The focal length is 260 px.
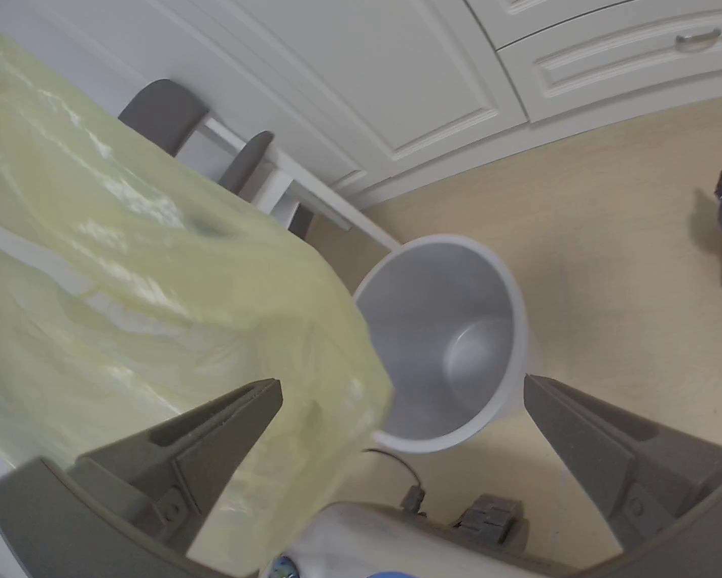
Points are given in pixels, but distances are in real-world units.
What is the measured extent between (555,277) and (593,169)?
0.822 ft

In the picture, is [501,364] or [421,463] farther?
[421,463]

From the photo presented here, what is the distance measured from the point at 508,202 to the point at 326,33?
518 mm

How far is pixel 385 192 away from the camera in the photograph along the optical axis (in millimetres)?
794

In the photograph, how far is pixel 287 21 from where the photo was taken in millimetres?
343

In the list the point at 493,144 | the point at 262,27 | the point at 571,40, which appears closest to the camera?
the point at 571,40

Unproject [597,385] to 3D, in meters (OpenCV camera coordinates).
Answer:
(0.325, 0.151, 0.275)

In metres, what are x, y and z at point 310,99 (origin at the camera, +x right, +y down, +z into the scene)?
(-0.132, -0.434, 0.517)

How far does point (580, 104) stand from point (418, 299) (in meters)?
0.510

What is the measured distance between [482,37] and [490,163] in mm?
324

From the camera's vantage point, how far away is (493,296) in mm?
347

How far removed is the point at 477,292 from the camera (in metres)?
0.355

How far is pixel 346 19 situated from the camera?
0.325m

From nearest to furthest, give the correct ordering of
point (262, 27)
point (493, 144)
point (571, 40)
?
1. point (571, 40)
2. point (262, 27)
3. point (493, 144)

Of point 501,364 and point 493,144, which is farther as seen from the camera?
point 493,144

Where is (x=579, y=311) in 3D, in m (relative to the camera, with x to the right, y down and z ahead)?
(0.338, 0.045, 0.327)

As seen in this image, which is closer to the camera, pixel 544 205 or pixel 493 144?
pixel 544 205

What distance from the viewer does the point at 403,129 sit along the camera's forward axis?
542 mm

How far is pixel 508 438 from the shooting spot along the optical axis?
0.343 m

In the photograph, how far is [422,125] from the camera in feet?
1.703

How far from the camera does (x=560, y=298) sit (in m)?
0.357

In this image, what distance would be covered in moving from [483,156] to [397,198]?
12.29 inches

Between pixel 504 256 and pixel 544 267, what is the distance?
8.5 cm
